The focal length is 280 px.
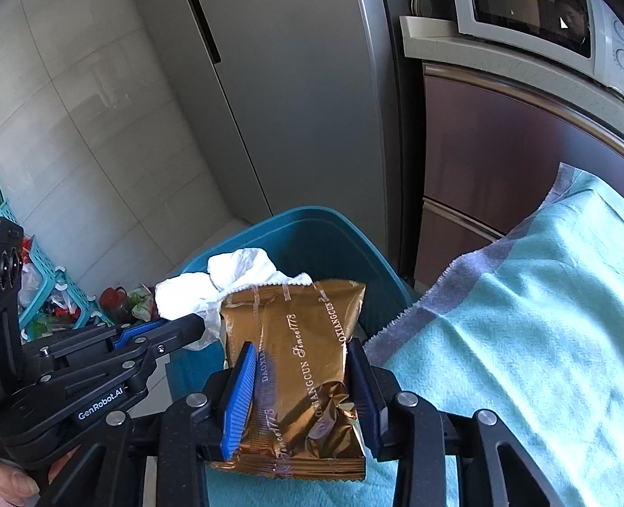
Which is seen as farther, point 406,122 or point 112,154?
point 112,154

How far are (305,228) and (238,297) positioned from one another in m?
0.18

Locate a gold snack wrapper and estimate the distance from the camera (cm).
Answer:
(297, 352), 10.9 cm

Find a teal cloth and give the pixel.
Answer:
(543, 329)

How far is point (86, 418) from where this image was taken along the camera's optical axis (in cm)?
6.6

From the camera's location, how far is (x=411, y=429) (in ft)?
0.20

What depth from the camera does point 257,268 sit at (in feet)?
0.69

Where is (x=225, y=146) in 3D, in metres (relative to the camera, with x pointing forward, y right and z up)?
(1.005, -0.337, 0.433)

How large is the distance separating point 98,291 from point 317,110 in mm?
1308

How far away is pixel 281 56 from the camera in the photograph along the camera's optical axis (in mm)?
502

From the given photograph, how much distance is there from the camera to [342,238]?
0.27 m

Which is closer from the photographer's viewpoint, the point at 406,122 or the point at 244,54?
the point at 406,122

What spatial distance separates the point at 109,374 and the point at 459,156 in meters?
0.61

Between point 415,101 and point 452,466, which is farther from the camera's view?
point 415,101

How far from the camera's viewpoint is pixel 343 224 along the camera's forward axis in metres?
0.26

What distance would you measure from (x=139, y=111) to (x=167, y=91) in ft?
0.49

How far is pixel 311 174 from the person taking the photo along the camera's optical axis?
29.73 inches

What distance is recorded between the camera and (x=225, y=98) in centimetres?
77.1

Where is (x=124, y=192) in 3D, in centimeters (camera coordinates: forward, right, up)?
(101.6, -83.9, 30.1)
